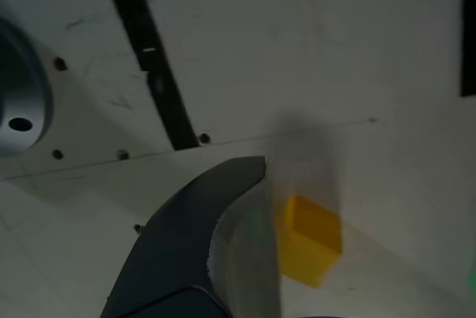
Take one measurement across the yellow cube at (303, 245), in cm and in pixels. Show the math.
True size ≈ 5.7 cm
Edge pixels: (288, 276), (323, 206)
Size in pixels = √((323 − 288)² + (276 − 206)²) = 78 px
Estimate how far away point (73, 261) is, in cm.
35.6
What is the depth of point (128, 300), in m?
0.074
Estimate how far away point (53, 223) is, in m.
0.332
